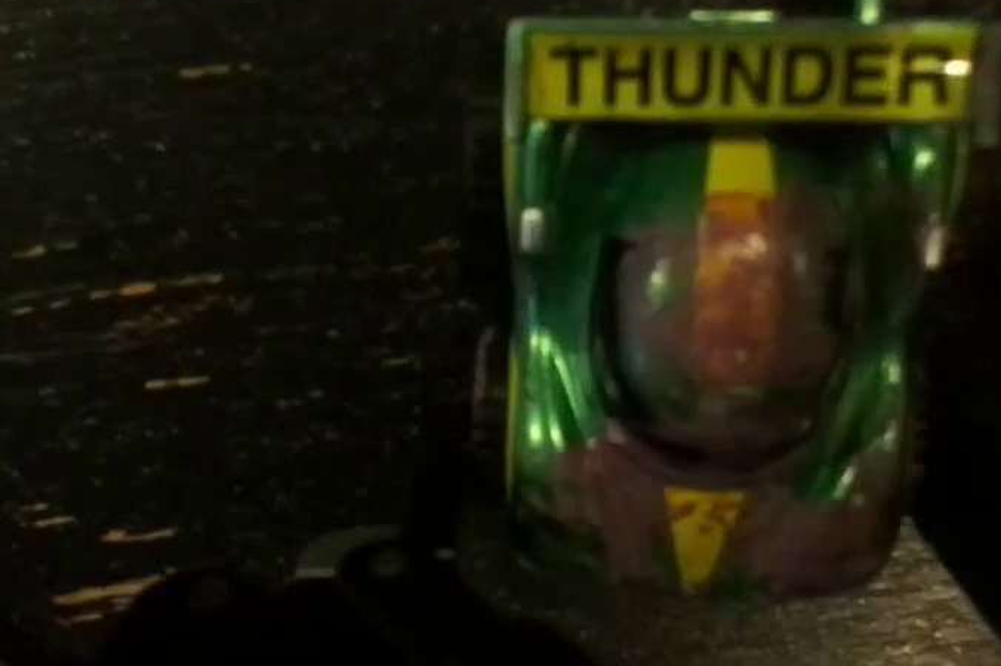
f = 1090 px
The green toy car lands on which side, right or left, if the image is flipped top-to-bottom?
right

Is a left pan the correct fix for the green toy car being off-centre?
no

